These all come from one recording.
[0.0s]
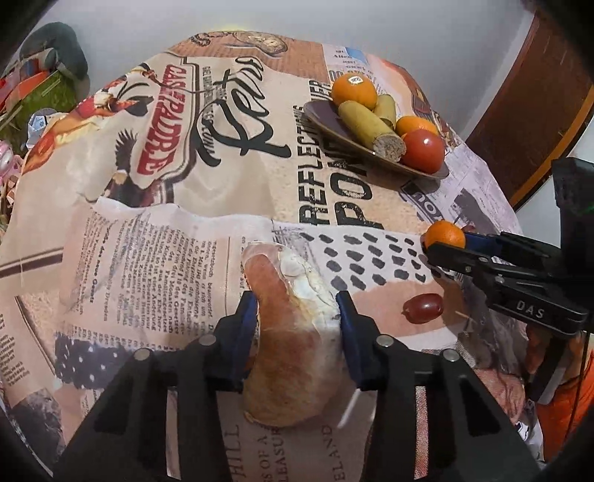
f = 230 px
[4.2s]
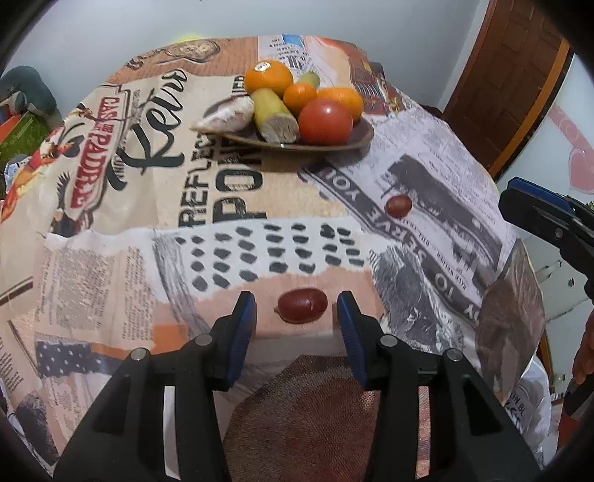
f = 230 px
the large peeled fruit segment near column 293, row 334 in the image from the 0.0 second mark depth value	0.103 metres
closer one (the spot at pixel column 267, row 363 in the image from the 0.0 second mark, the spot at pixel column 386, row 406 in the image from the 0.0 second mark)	The spot at pixel column 386, row 406 in the image from the 0.0 second mark
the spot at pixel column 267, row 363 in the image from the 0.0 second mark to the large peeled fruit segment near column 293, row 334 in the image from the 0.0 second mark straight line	0.020 metres
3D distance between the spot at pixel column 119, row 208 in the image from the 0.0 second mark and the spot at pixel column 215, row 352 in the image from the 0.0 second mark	0.134 metres
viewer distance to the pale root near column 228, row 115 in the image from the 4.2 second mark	0.166 metres
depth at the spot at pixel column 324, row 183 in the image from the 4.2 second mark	0.196 metres
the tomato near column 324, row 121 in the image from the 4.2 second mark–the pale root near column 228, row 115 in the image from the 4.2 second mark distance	0.082 metres
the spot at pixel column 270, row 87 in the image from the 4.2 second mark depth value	0.244 metres
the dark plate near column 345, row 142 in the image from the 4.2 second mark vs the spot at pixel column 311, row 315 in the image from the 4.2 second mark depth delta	0.073 metres
